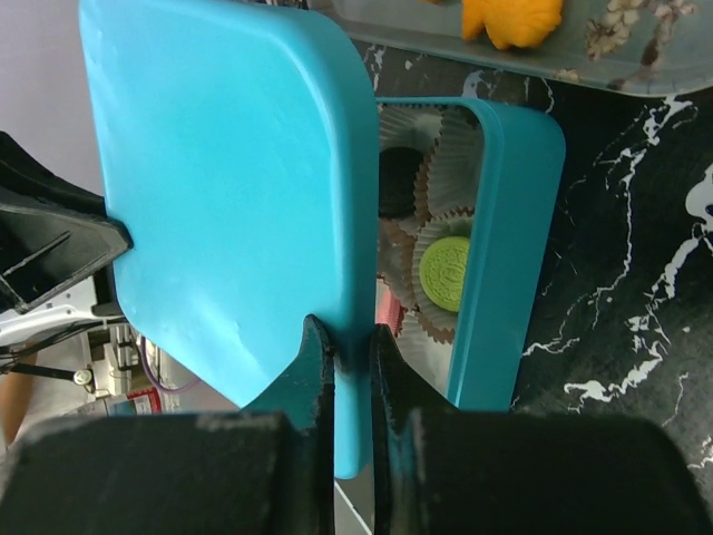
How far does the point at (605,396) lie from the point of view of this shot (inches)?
8.2 inches

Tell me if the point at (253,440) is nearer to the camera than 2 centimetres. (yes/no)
No

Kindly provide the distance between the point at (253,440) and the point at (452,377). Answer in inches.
7.0 inches

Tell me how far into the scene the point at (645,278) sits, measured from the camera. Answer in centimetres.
18.8 centimetres

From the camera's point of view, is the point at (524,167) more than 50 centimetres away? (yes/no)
No

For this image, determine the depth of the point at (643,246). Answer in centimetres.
18.8 centimetres

